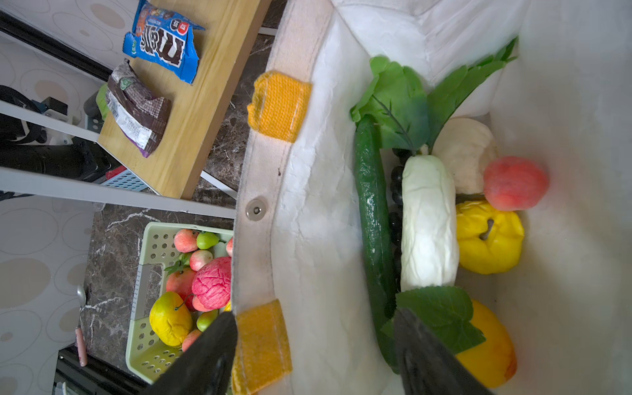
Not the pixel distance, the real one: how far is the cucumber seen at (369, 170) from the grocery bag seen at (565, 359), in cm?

17.8cm

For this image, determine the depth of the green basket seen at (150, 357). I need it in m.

0.349m

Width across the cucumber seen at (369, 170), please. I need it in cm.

2.5cm

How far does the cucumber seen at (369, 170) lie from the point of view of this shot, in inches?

7.8in

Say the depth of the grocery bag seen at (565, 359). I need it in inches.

5.7in

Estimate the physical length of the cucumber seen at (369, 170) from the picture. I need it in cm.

22.2cm

